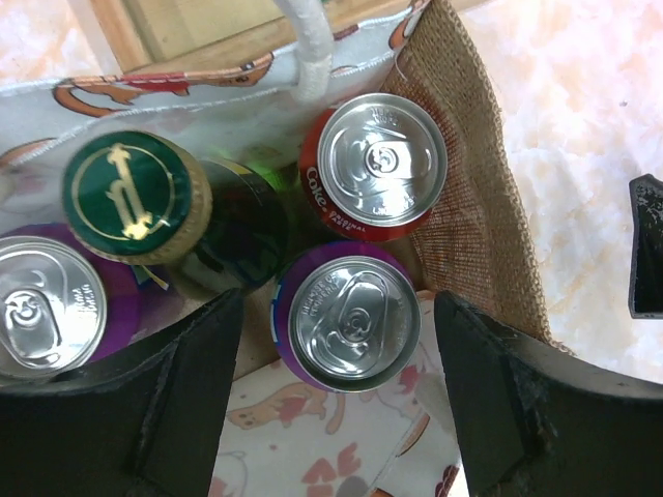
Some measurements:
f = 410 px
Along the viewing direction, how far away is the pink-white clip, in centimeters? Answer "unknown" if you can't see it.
unknown
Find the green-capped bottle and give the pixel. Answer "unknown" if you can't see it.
column 136, row 197
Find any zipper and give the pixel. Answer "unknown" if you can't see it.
unknown
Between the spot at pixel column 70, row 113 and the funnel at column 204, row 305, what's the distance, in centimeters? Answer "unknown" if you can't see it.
unknown
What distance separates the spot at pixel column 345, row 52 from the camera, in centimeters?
Its depth is about 12.7 centimeters.
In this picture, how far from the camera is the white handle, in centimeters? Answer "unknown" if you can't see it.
Roughly 11.1 centimeters.
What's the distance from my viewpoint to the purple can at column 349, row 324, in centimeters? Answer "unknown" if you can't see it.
The camera is 15.9 centimeters from the purple can at column 349, row 324.
